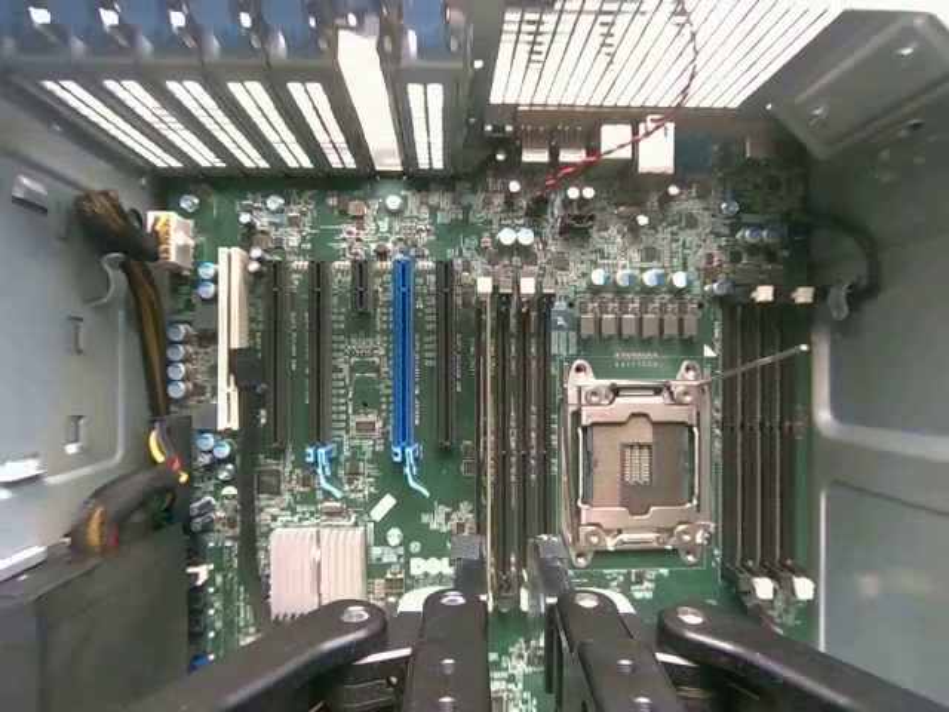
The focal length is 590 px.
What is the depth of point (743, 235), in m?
0.294
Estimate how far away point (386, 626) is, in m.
0.095
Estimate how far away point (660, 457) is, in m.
0.292
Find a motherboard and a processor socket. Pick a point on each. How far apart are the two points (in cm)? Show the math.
Motherboard: at (496, 352), depth ~ 28.9 cm
Processor socket: at (633, 436), depth ~ 29.2 cm
Difference in the image plane ~ 8.1 cm
Depth difference = 29.2 - 28.9 = 0.3 cm
Distance = sqrt(difference in the image plane**2 + depth difference**2) = sqrt(8.1**2 + 0.3**2) = 8.1 cm
